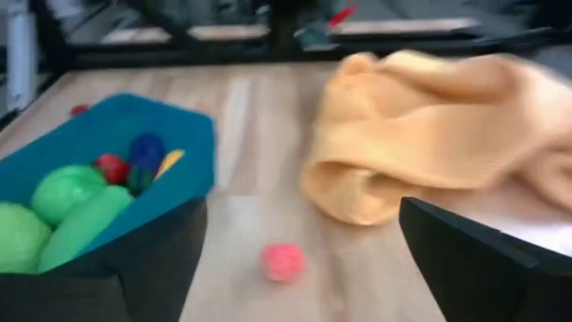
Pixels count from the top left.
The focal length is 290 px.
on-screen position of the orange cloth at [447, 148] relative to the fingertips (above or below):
above
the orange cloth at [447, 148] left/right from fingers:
14.8 centimeters to the right
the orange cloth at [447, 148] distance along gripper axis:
17.3 centimeters
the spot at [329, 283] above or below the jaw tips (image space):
below
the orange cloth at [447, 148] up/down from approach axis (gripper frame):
3.3 centimeters down
